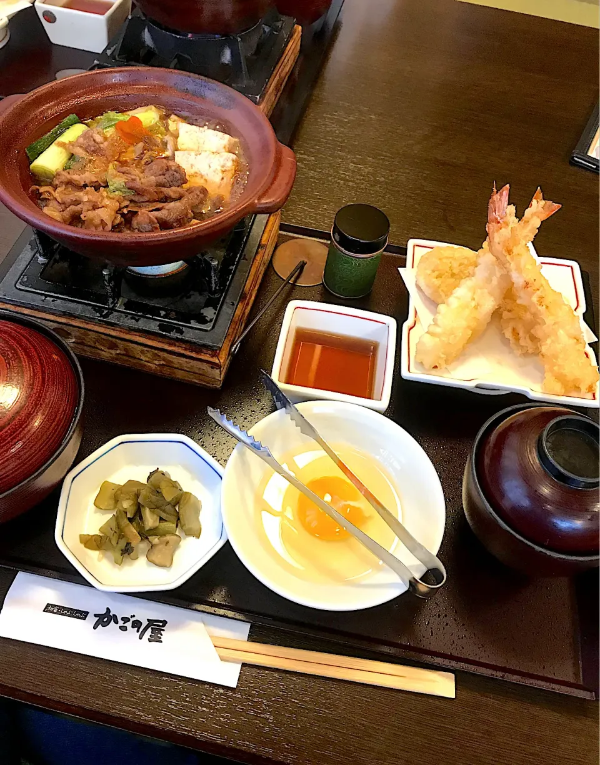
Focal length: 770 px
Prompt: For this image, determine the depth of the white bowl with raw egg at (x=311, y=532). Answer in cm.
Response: About 43.2 cm

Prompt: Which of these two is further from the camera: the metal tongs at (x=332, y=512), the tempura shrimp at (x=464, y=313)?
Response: The tempura shrimp

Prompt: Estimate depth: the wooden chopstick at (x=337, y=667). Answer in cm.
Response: About 40.6 cm

